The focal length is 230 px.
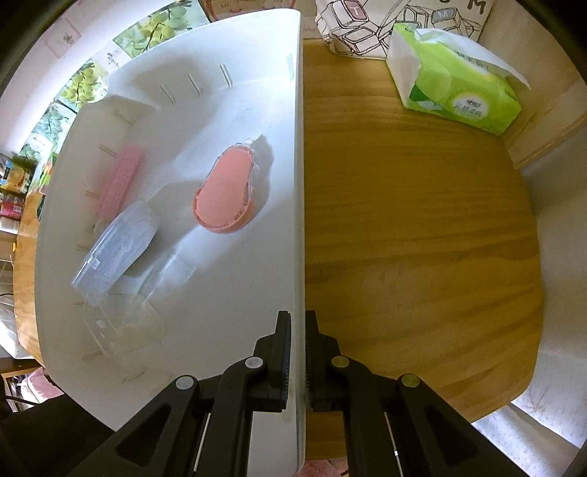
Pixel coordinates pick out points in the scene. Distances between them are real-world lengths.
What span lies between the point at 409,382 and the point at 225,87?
26.4cm

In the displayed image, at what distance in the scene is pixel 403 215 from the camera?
0.445 ft

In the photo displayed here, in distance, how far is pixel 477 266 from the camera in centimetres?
12.4

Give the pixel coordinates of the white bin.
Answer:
(299,183)

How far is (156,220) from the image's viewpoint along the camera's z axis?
152 mm

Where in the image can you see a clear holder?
(121, 326)

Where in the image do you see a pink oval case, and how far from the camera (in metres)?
(225, 194), 0.147 metres

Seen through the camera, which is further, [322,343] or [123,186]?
[123,186]

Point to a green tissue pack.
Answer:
(458, 80)

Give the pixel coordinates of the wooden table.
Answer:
[422,238]

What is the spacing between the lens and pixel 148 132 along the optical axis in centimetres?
18.1

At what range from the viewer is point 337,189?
143mm

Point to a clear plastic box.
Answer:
(117, 246)

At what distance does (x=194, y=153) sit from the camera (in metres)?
0.17

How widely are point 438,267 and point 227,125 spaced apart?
200mm

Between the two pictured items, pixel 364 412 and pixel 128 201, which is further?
pixel 128 201

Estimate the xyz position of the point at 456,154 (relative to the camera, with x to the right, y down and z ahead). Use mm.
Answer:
(130, -83, 135)

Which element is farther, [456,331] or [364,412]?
[456,331]

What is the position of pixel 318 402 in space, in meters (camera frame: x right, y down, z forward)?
(0.008, 0.049, 0.064)

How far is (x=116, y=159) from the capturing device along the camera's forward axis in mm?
177

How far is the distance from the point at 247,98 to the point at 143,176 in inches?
4.89

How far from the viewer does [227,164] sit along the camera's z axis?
0.15 meters

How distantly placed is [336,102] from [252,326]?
18.1cm
